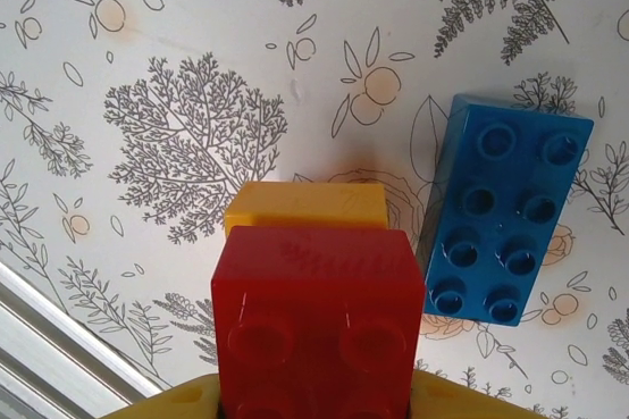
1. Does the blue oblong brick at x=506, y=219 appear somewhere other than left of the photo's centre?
yes
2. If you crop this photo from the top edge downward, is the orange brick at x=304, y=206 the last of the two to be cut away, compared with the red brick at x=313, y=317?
no
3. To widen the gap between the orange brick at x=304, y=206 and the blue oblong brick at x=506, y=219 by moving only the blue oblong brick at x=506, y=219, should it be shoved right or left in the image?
right
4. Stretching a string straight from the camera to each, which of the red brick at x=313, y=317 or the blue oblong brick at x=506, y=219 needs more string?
the blue oblong brick
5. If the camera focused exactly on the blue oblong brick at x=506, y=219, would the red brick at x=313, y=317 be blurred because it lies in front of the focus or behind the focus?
in front of the focus
